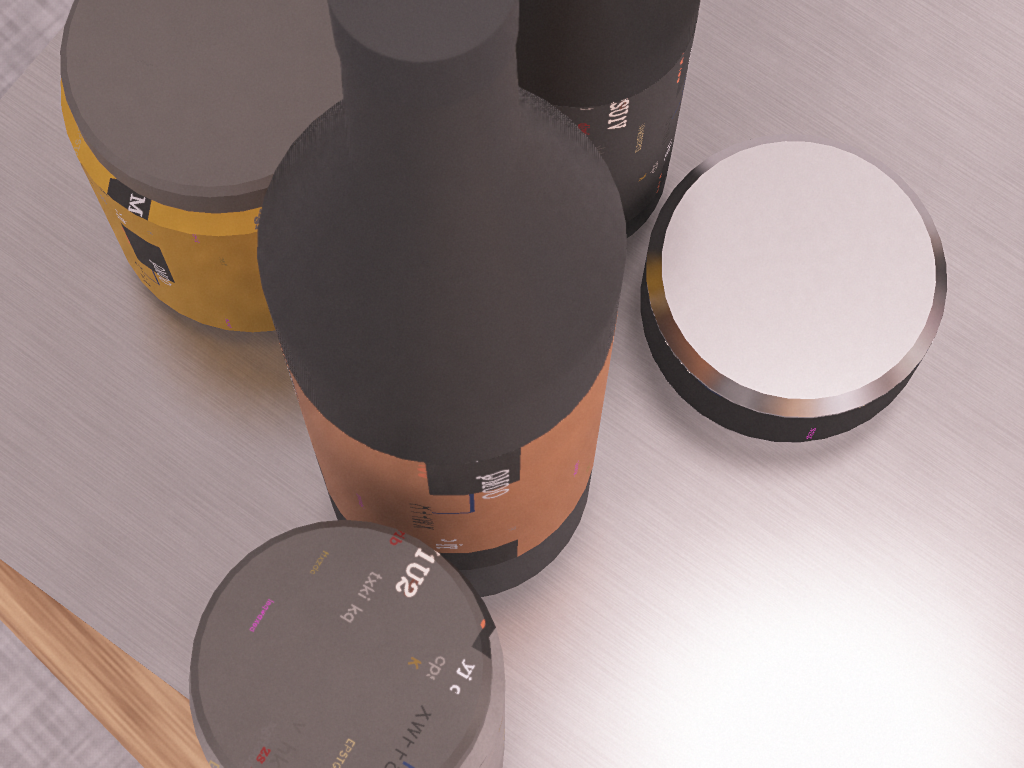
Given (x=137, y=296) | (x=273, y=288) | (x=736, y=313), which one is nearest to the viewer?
(x=273, y=288)

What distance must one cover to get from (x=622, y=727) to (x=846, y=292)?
137mm

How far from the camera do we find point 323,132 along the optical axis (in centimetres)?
40.7

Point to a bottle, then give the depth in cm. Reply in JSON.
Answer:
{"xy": [446, 288], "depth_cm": 39.5}

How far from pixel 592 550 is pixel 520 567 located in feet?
0.11

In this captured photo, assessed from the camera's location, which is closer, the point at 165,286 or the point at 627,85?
the point at 627,85

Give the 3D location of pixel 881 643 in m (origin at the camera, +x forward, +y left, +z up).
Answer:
(0.599, -0.104, -0.073)

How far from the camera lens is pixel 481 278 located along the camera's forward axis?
395 millimetres

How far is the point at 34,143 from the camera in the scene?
642 mm

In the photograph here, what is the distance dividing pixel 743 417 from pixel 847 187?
2.83 inches

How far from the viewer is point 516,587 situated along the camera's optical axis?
603mm

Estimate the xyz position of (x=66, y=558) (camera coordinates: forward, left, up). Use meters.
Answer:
(0.605, 0.127, -0.050)

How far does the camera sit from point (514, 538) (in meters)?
0.54

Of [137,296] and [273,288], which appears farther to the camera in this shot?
[137,296]

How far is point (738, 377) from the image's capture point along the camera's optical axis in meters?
0.58

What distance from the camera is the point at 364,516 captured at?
53.6 centimetres

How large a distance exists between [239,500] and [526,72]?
16.5cm

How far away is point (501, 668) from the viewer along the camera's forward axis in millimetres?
476
